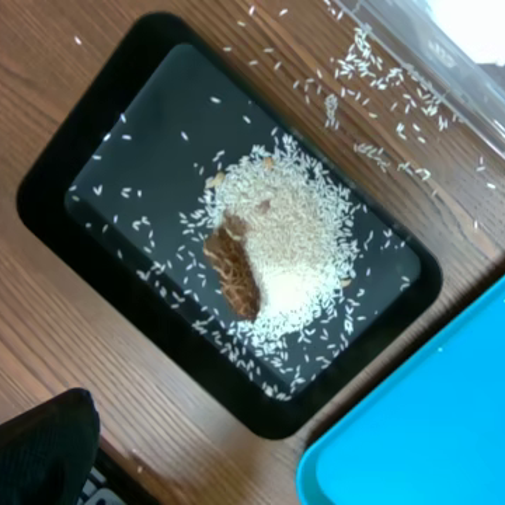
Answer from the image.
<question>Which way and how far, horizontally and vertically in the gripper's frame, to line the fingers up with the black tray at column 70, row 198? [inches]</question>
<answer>Left 7.6 inches and down 1.8 inches.</answer>
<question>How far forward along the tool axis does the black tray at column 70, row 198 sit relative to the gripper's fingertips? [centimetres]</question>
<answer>About 26.9 centimetres.</answer>
